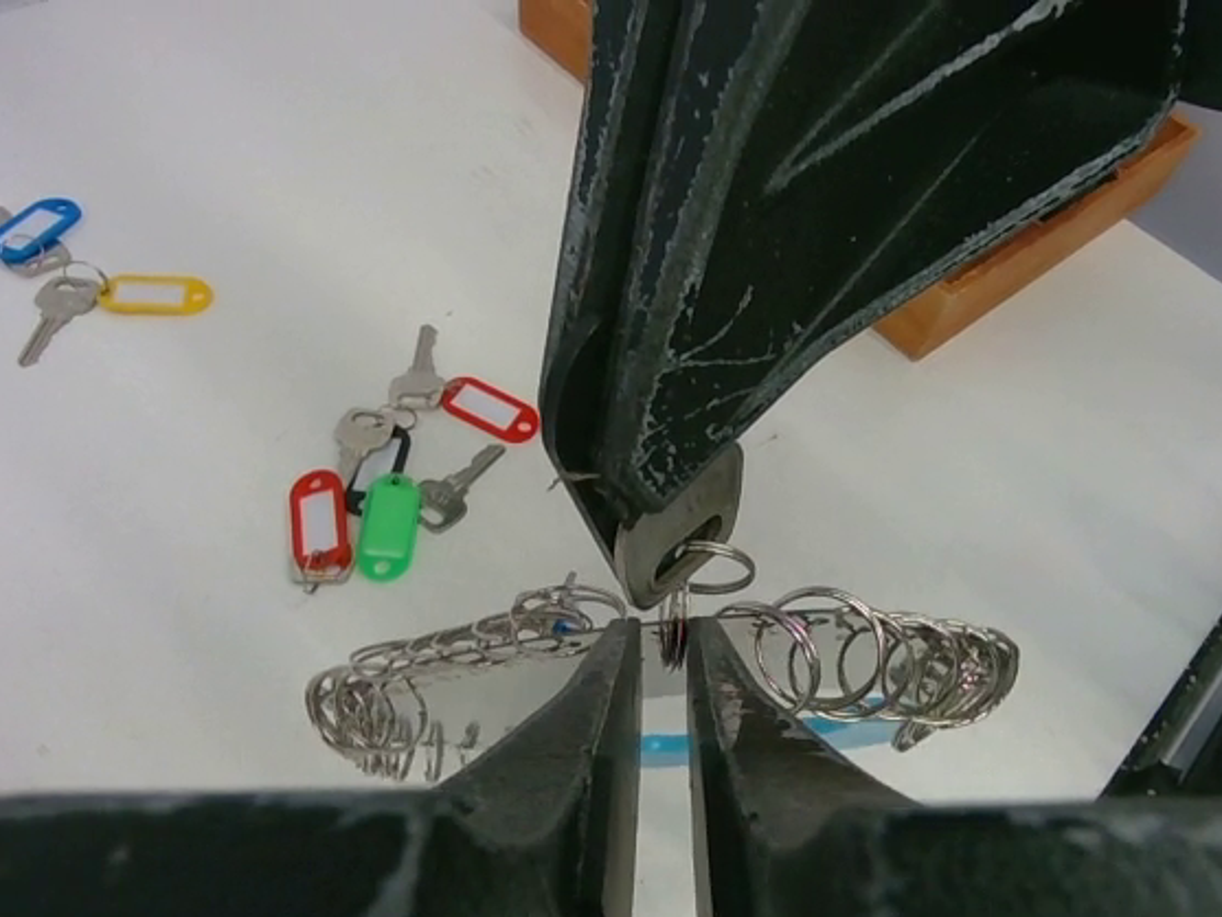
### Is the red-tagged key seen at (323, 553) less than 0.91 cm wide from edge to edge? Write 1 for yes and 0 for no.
0

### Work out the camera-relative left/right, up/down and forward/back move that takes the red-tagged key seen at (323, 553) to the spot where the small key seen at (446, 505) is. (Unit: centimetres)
right: 4 cm, up: 2 cm, forward: 2 cm

